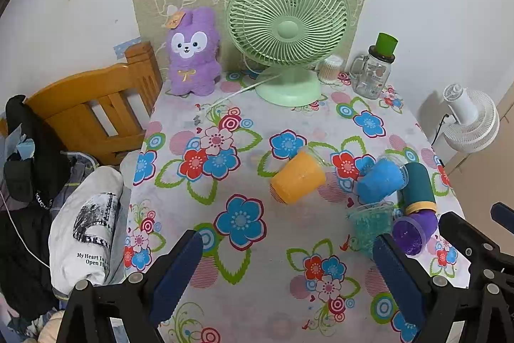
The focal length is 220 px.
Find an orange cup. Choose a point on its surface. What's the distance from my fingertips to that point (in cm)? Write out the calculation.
Where the fingertips would meet: pixel (286, 227), depth: about 13.1 cm
Orange cup: pixel (303, 173), depth: about 34.3 cm
Ahead = object depth - fingertip depth = 34.3 - 13.1 = 21.2 cm
Right of the fingertips: about 2.6 cm
Down from the fingertips: about -2.9 cm
Straight-line distance = sqrt(ahead^2 + right^2 + down^2) = sqrt(21.2^2 + 2.6^2 + (-2.9)^2) = 21.6 cm
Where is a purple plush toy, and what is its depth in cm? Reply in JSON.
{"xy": [192, 43], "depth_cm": 40.6}
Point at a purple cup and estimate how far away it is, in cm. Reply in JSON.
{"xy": [412, 231], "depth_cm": 32.5}
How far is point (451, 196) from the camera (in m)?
0.42
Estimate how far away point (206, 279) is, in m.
0.29
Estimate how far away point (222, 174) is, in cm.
39.4
